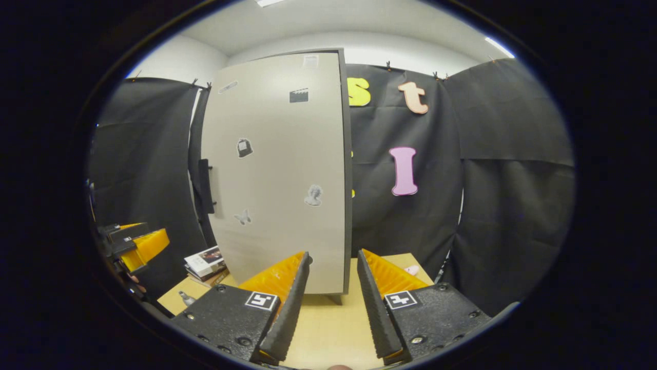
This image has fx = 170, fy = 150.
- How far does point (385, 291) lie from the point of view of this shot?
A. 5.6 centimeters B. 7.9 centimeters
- B.
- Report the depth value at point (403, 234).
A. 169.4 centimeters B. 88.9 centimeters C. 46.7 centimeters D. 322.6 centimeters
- B.
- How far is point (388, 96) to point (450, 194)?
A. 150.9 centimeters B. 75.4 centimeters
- B.
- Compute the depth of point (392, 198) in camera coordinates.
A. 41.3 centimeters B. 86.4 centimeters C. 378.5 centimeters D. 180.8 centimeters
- B.
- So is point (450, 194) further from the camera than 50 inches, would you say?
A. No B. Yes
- A.
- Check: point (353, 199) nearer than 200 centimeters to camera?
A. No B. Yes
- B.
